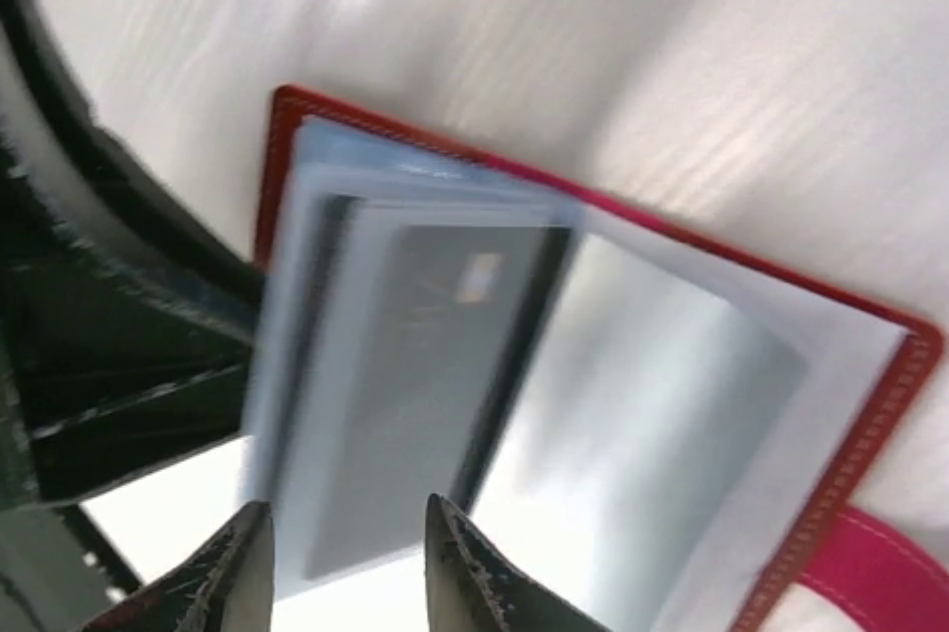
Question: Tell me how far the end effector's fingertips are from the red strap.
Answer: 11.8 centimetres

